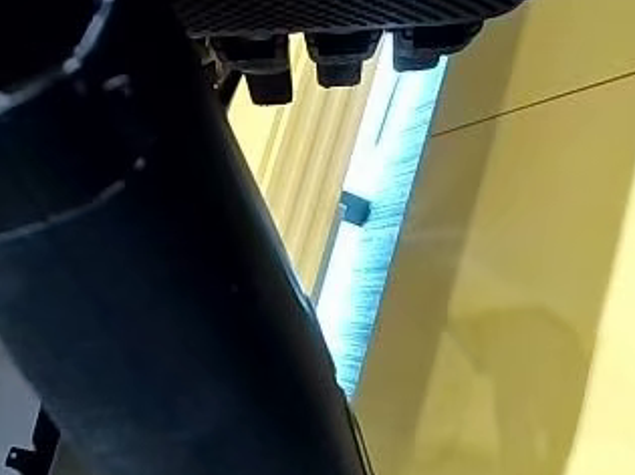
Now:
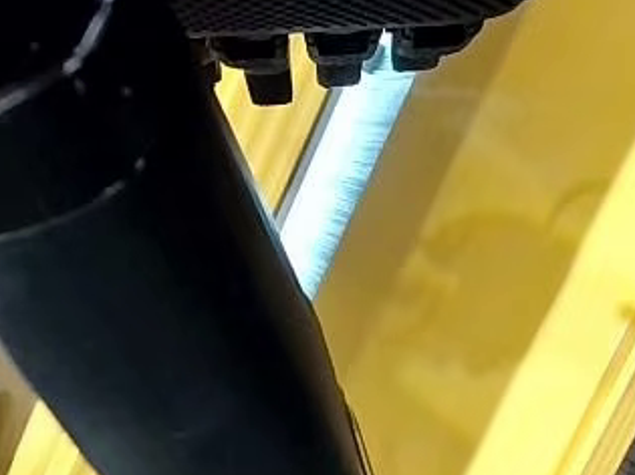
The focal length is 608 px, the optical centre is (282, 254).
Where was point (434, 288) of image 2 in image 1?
[458, 425]
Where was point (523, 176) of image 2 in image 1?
[520, 304]
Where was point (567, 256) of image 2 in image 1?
[580, 376]
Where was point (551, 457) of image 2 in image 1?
out of view
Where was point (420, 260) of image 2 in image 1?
[439, 398]
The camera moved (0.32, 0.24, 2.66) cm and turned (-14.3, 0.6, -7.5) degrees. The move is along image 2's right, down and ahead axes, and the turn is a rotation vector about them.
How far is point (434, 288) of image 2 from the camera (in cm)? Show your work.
Same point in image 1: (458, 425)
Lens distortion: small
Without the rotation = (458, 425) rotated by (14.3, -0.6, 7.5) degrees = (431, 289)
Disparity in x = 431 - 434 = -3 px, too small to triangulate
Depth ≈ 59.5 cm
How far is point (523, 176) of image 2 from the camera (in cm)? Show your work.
Same point in image 1: (520, 304)
Lens distortion: small
Without the rotation = (520, 304) rotated by (14.3, -0.6, 7.5) degrees = (515, 182)
Disparity in x = 515 - 523 = -8 px, too small to triangulate
Depth ≈ 55.7 cm
